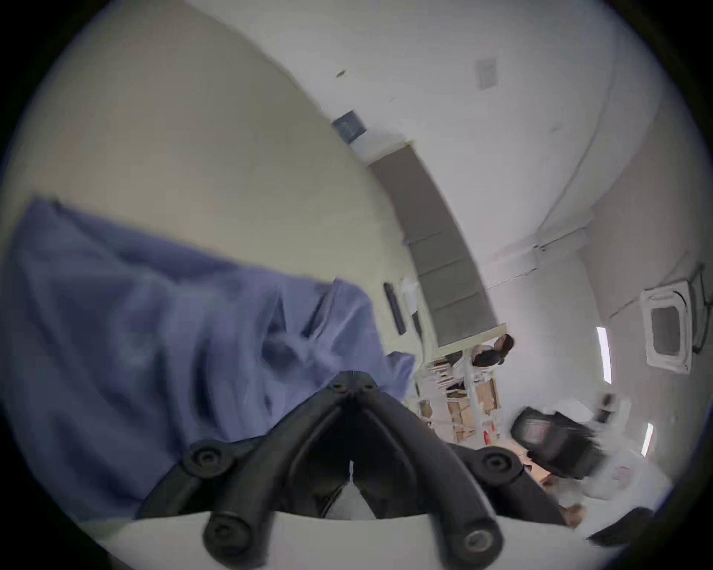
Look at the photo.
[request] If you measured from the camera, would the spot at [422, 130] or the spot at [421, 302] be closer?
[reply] spot at [421, 302]
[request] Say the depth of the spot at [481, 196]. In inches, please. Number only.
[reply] 73.8
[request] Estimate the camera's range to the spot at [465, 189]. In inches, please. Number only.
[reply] 67.5
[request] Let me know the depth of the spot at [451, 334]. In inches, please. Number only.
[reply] 32.4
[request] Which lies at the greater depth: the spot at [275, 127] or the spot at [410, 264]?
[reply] spot at [410, 264]
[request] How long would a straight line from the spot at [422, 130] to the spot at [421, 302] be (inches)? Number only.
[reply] 42.8
